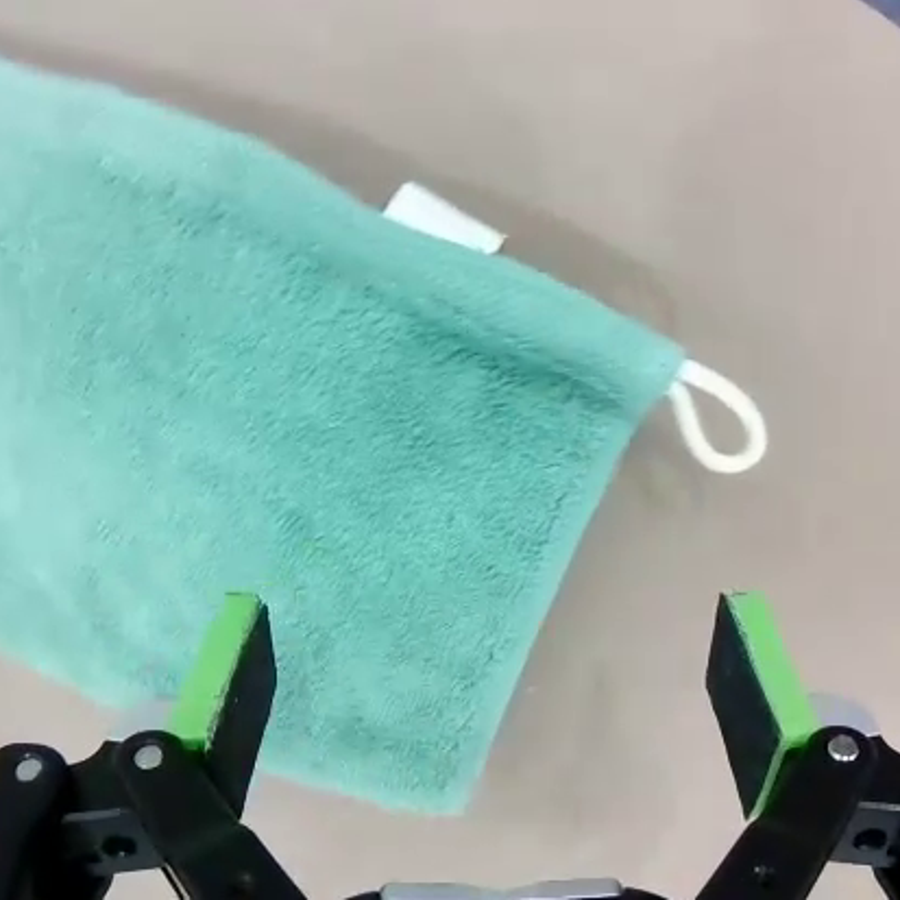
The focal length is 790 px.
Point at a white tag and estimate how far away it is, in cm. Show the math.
Location: (443, 219)
Endpoints: (393, 196), (500, 249)
Size in the image = √((500 - 393)² + (249 - 196)²) = 119 px
True size ≈ 3.2 cm
Depth = focal length · true size / size in the image = 790 · 3.2 / 119 = 21.2 cm
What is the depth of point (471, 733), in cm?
23.4
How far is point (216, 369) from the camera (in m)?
0.215
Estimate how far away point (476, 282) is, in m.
0.205
